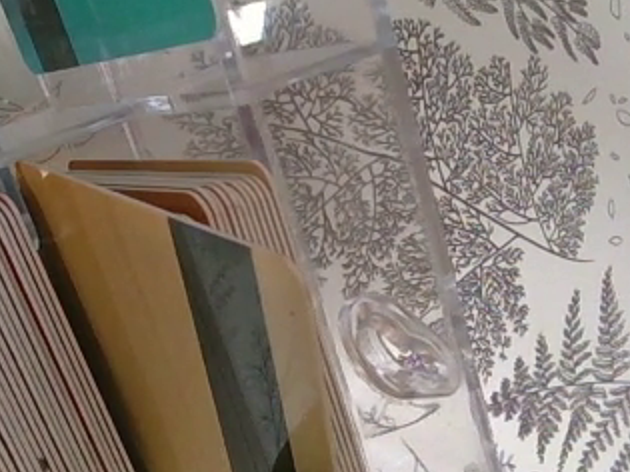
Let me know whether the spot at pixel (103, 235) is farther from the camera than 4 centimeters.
yes
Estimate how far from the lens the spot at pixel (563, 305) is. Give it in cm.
The camera is 27.1 centimeters from the spot at pixel (563, 305).
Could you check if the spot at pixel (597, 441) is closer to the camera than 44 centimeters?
yes
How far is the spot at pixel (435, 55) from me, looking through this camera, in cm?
Its depth is about 22.5 centimeters.
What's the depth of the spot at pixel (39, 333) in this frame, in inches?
Its depth is about 4.0 inches.
